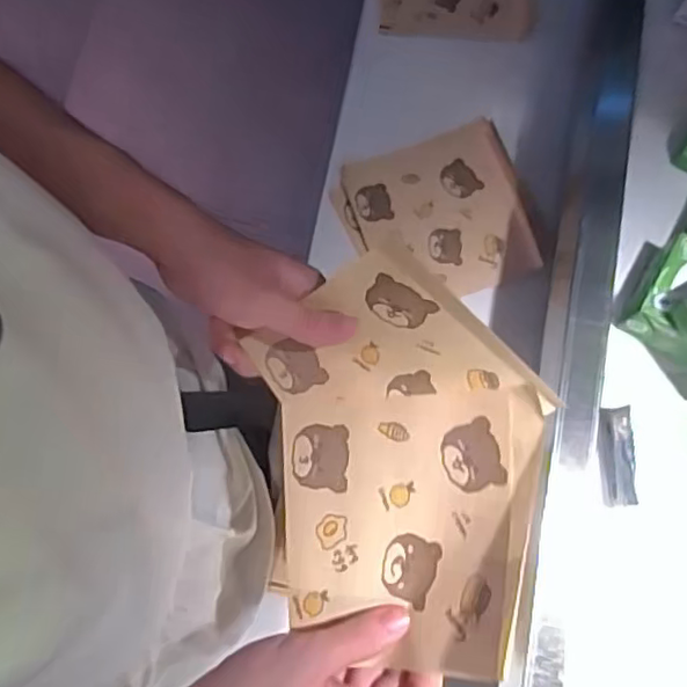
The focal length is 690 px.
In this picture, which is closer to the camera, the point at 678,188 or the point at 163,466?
the point at 163,466

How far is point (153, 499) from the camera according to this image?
0.338 m

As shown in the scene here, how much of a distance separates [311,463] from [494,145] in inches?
15.58

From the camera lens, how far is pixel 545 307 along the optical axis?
0.628 m

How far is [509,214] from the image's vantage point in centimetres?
62.8

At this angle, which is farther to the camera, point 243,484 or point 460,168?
point 460,168

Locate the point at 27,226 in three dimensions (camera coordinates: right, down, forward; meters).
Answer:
(-0.132, -0.048, 0.285)

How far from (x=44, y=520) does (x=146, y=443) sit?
0.074 metres

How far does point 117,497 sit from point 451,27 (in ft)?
1.906

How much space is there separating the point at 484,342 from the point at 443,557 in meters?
0.118

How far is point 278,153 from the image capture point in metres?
1.936

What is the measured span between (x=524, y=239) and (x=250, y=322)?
332 millimetres

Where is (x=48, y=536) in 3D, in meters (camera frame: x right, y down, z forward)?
(-0.120, 0.079, 0.275)

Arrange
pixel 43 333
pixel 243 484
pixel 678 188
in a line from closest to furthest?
pixel 43 333 → pixel 243 484 → pixel 678 188

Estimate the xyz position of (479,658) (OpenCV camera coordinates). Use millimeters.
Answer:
(61, 143, 311)

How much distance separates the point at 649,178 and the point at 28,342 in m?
0.452

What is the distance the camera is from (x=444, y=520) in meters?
0.357

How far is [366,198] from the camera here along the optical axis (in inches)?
25.25

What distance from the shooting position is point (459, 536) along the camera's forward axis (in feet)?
1.147

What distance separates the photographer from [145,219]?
0.380 meters

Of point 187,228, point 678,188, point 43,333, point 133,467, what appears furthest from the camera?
point 678,188

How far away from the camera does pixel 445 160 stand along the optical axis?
65.1cm

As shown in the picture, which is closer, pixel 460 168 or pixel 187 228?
pixel 187 228
